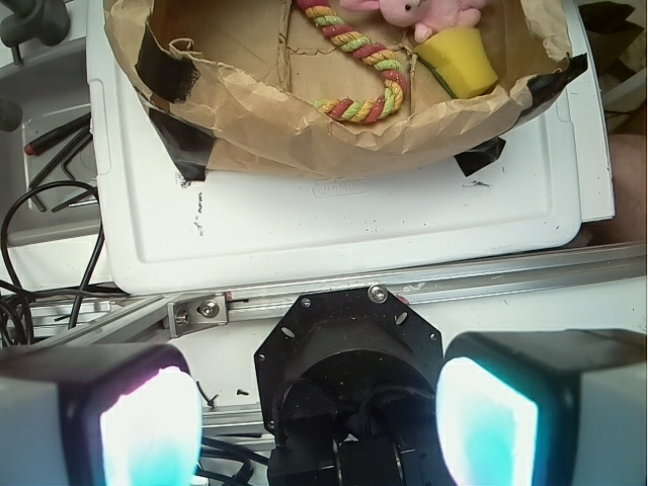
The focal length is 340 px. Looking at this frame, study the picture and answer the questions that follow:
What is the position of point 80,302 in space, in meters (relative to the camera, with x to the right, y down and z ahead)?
(-0.205, 0.049, 0.291)

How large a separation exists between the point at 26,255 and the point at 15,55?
0.200m

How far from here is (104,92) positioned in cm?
28.8

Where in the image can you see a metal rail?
(405, 289)

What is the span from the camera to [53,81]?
300 millimetres

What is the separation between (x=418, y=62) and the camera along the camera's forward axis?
0.280m

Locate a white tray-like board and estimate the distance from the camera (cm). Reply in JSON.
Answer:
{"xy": [354, 222], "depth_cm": 29.2}

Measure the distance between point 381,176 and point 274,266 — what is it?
0.122 meters

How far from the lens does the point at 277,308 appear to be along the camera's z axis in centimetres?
28.6

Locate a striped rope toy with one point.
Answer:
(377, 56)

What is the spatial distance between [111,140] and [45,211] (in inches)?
4.01

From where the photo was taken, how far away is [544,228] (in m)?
0.290

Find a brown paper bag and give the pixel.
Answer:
(334, 142)

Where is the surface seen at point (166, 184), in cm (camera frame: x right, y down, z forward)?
(-12.3, -5.5, 29.0)

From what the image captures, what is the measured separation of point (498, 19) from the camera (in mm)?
252

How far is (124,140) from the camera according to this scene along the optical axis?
11.39 inches

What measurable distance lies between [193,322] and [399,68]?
27.3 cm

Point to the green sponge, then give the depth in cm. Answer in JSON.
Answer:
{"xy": [461, 61], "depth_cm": 25.1}

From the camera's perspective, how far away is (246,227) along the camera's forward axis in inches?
11.42

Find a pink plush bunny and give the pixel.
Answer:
(425,14)
